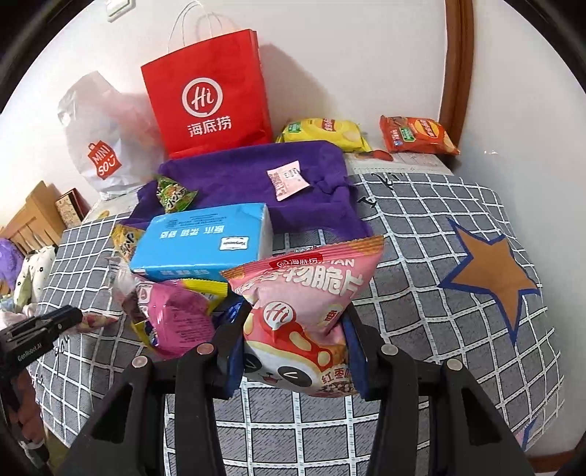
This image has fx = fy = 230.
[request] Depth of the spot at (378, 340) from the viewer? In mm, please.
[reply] 81 mm
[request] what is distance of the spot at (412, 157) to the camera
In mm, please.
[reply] 417 mm
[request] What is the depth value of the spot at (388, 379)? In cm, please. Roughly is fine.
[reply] 6 cm
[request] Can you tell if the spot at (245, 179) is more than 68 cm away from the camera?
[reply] no
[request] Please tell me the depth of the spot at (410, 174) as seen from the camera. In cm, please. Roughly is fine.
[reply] 35 cm
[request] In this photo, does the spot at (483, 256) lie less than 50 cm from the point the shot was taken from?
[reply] yes
